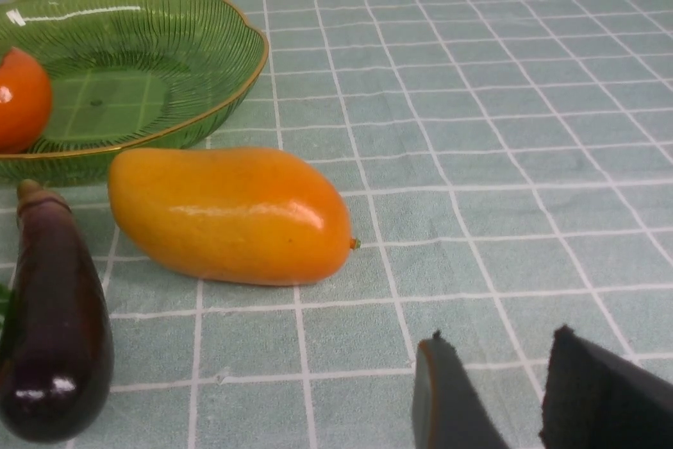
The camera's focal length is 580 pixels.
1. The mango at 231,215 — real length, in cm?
~11.0 centimetres
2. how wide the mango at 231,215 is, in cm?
~6.3 centimetres
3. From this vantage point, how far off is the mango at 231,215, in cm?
~25.3 centimetres
